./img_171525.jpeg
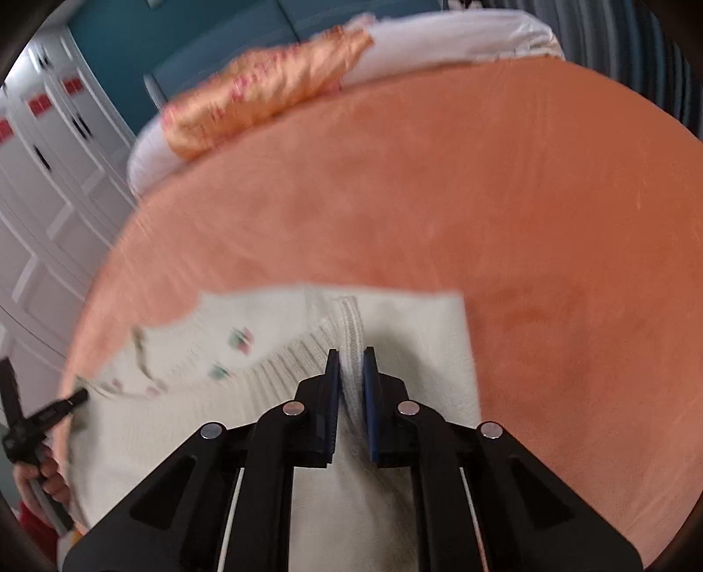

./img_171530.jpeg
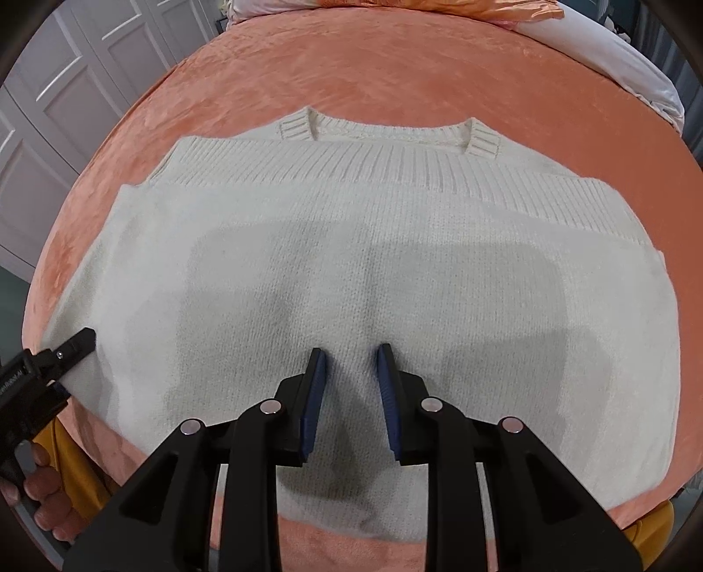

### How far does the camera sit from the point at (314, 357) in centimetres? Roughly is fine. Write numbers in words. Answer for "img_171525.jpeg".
sixteen centimetres

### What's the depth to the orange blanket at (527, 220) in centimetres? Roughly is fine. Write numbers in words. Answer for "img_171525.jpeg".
eighteen centimetres

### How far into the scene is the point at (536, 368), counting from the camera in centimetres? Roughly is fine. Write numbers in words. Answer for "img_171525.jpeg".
twelve centimetres

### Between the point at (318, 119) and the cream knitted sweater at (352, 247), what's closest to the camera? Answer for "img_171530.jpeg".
the cream knitted sweater at (352, 247)

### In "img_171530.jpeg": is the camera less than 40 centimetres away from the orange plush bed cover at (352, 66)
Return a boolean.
true

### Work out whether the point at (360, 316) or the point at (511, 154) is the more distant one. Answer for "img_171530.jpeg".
the point at (511, 154)

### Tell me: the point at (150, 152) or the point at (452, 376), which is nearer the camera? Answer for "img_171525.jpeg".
the point at (452, 376)

